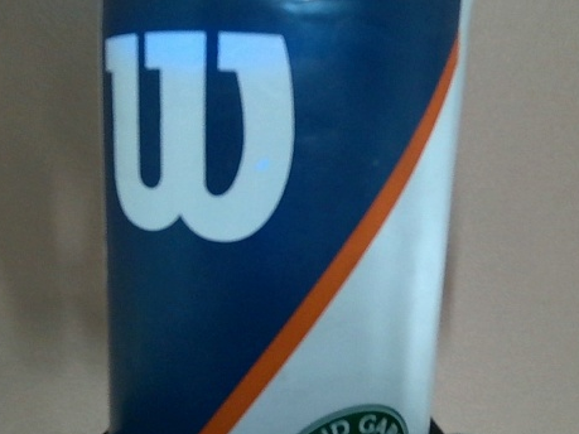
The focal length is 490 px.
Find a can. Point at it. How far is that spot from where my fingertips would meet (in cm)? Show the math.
Where the fingertips would meet: at (280, 400), depth ≈ 16.4 cm
Can: at (285, 56), depth ≈ 7.5 cm
Ahead = object depth - fingertip depth = 7.5 - 16.4 = -8.9 cm
Right of the fingertips ≈ 0.7 cm
Down from the fingertips ≈ -8.6 cm
Distance = √(ahead² + right² + down²) = √((-8.9)² + 0.7² + (-8.6)²) = 12.4 cm
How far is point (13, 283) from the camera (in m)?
0.17
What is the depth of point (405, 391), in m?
0.09
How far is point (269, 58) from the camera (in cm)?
7.5
